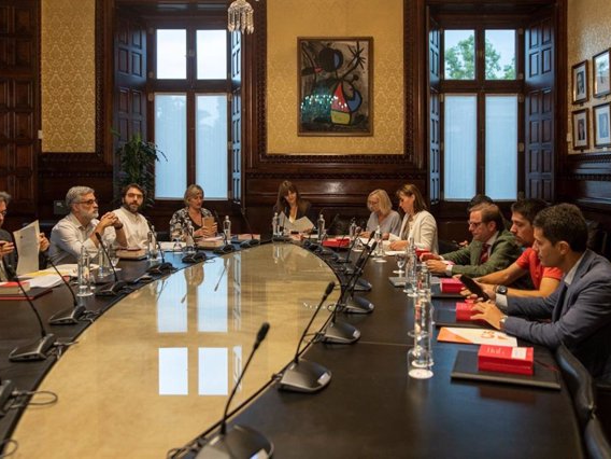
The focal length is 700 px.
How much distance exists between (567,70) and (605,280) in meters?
6.52

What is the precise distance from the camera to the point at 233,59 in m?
9.02

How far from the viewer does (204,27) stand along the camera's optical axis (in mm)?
9492

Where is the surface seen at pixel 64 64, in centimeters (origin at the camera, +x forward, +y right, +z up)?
(862, -301, 206)

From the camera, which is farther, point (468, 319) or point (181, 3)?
point (181, 3)

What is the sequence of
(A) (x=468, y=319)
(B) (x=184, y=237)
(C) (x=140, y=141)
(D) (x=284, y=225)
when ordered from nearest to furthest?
(A) (x=468, y=319)
(B) (x=184, y=237)
(D) (x=284, y=225)
(C) (x=140, y=141)

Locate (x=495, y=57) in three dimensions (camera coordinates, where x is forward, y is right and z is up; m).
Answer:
(9.38, 2.55, 2.30)

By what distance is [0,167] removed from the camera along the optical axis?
8370mm

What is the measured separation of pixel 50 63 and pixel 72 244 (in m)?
4.54

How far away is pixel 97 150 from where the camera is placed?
866 centimetres

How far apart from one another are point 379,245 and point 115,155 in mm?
4670

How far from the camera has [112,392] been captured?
2052 mm

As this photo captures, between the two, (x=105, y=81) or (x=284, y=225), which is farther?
(x=105, y=81)

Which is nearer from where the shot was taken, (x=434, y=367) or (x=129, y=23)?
(x=434, y=367)

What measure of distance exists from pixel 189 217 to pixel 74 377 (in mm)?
4562

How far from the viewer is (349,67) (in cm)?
879

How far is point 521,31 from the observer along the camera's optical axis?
9.31 metres

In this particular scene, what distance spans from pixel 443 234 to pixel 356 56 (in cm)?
254

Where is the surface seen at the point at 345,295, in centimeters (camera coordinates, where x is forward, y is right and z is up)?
(342, 20, -33)

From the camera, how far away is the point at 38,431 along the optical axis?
1715 mm

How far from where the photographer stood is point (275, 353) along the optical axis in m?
2.49

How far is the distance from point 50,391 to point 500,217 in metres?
3.24

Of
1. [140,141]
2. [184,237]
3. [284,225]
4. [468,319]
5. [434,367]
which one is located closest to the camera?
[434,367]
